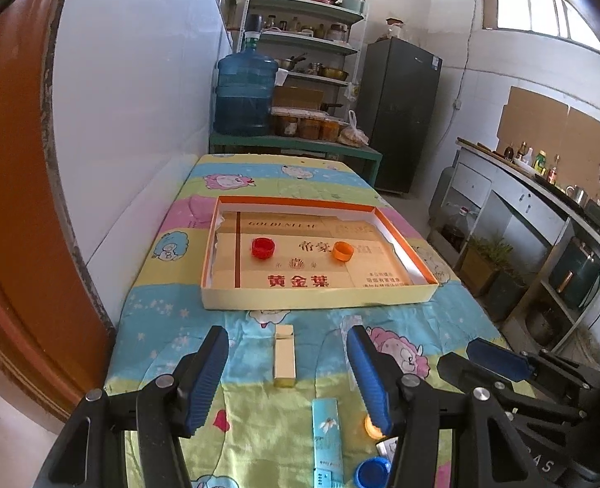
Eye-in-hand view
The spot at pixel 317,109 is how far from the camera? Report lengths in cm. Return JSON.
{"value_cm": 115.3}
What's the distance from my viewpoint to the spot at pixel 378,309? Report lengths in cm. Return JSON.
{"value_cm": 29.6}
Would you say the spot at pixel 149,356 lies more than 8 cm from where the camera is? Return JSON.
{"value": true}
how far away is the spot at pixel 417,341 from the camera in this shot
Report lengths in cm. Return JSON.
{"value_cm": 26.3}
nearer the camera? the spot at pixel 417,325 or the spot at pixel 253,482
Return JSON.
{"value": "spot at pixel 253,482"}
